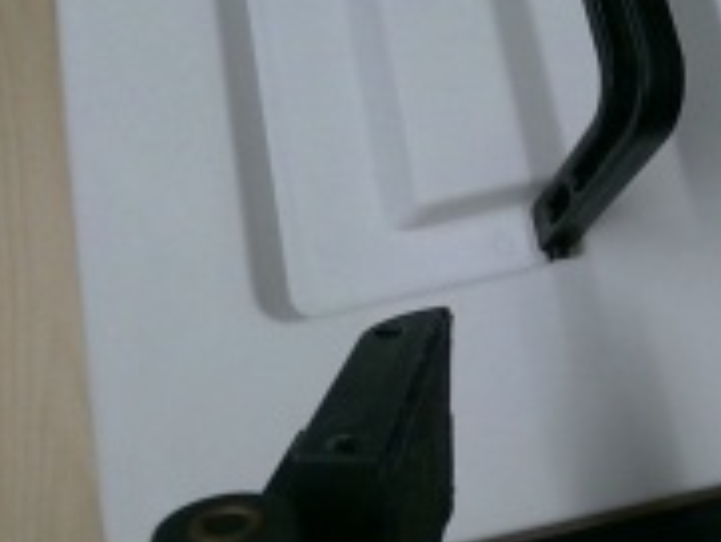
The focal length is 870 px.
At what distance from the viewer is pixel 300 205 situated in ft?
0.556

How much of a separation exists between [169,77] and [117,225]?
0.031 metres

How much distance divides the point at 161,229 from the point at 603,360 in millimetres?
85

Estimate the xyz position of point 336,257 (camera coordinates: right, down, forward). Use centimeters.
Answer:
(-0.4, -0.3, 16.4)

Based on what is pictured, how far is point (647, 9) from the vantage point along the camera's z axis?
118 millimetres

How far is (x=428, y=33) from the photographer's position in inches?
6.84

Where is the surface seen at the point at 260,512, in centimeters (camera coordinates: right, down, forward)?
(-0.8, 1.9, 7.1)

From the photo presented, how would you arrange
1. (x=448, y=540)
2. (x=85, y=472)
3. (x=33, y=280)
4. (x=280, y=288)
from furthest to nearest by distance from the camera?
(x=33, y=280)
(x=85, y=472)
(x=280, y=288)
(x=448, y=540)

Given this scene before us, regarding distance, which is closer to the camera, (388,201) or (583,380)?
(583,380)

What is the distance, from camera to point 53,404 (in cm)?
32.9

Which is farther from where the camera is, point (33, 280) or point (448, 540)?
point (33, 280)

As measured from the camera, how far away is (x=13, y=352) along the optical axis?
33.9cm

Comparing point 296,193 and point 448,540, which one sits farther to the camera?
point 296,193

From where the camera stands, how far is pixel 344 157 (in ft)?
0.560

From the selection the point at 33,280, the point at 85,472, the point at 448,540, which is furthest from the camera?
the point at 33,280

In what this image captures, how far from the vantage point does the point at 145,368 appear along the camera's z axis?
6.40 inches

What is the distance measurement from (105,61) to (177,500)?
8.8cm

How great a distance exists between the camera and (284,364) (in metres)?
0.156

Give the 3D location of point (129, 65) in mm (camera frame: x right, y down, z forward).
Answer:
(-44, -40, 184)

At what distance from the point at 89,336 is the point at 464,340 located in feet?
0.222

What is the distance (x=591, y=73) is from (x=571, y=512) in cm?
8.2

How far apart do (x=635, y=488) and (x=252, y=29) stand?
116 millimetres

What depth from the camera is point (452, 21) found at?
0.173 metres
